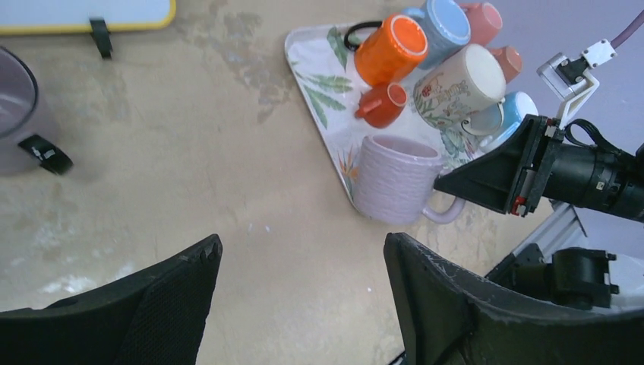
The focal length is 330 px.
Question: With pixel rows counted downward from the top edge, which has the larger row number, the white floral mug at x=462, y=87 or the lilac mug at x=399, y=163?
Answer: The lilac mug

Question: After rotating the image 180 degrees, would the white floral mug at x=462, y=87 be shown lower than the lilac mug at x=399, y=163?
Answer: Yes

